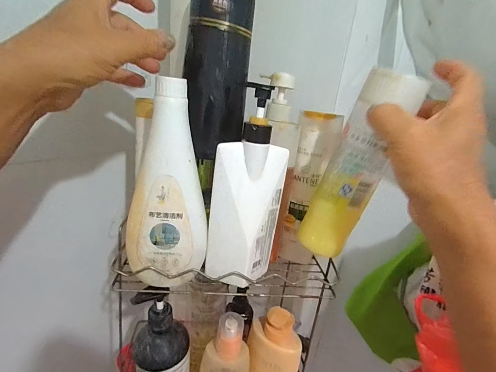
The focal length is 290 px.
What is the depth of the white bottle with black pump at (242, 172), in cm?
33.8
